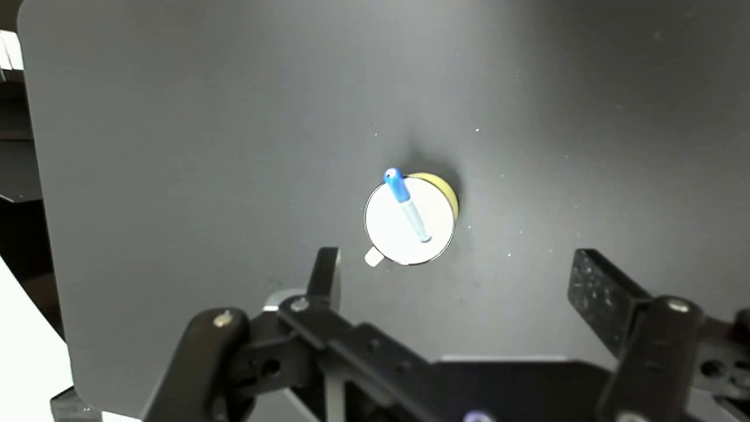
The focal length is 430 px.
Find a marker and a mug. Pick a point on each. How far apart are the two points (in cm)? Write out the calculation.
Marker: pixel (406, 203), depth ≈ 45.0 cm
Mug: pixel (387, 231), depth ≈ 46.1 cm
Gap across the image ≈ 3.6 cm
Depth gap = 46.1 − 45.0 = 1.1 cm
Total distance = √(gap across the image² + depth gap²) = √(3.6² + 1.1²) = 3.8 cm
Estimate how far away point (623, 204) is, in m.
0.469
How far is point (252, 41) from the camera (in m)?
0.555
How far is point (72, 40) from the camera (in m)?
0.632
